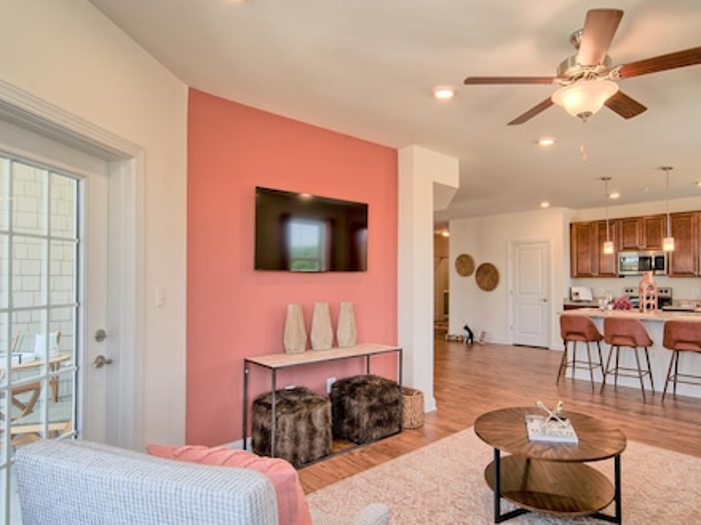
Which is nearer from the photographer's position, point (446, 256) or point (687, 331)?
point (687, 331)

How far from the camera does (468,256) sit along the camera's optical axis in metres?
8.85

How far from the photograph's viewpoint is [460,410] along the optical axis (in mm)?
4146

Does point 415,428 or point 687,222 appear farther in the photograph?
point 687,222

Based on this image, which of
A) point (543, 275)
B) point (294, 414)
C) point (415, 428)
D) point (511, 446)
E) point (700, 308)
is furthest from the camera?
point (543, 275)

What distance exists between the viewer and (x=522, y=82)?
6.99 ft

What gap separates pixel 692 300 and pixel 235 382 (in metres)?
6.96

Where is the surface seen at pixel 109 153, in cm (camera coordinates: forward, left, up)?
(242, 119, 55)

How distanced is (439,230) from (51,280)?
8.89 m

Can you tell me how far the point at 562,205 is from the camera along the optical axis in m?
7.34

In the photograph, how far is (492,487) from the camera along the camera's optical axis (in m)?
2.26

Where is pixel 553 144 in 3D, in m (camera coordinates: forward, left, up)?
(4.03, -1.95, 1.13)

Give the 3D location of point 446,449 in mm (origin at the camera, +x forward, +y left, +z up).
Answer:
(3207, -728, -1393)

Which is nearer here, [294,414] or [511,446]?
[511,446]

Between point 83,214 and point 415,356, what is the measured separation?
9.40 ft

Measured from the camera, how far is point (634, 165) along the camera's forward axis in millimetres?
4661

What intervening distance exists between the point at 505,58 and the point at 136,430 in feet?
9.44

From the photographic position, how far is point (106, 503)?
985mm

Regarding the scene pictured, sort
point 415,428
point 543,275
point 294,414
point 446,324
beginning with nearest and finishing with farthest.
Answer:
point 294,414 < point 415,428 < point 543,275 < point 446,324

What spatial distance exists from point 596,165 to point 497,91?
8.35ft

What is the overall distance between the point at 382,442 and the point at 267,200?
2064 millimetres

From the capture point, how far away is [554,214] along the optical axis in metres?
7.57

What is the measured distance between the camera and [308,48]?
2.50 meters
